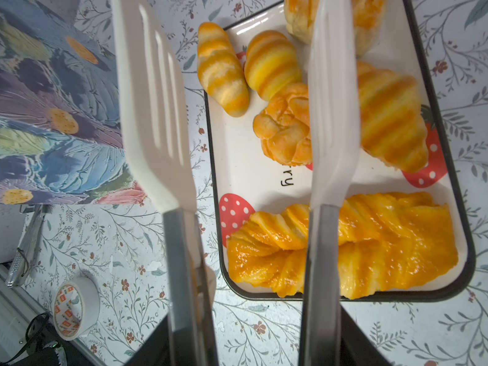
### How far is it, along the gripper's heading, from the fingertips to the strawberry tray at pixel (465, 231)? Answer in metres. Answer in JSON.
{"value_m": 0.087}

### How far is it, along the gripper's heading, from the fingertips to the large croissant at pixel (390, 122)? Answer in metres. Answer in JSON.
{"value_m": 0.136}

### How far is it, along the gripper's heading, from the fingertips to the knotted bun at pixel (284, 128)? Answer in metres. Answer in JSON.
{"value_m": 0.169}

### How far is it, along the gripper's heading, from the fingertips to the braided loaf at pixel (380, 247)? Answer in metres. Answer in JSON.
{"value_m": 0.085}

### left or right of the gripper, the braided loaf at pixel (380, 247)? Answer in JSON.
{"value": "right"}

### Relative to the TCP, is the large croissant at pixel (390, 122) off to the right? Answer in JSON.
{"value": true}

